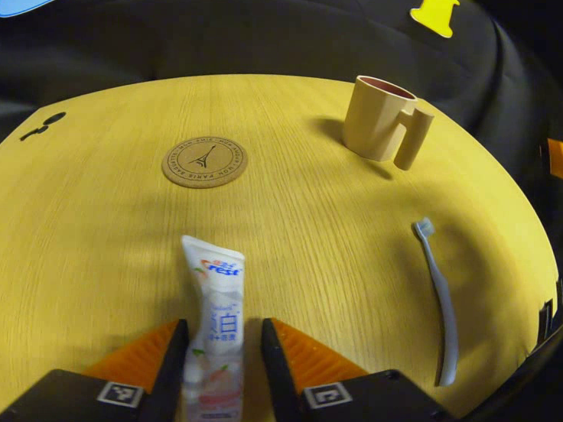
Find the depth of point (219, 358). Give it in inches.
4.2

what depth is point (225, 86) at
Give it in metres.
0.399

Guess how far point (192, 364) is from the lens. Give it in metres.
0.103

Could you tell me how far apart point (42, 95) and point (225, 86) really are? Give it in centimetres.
46.5

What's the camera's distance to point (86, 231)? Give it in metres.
0.162

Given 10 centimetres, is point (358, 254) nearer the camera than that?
No

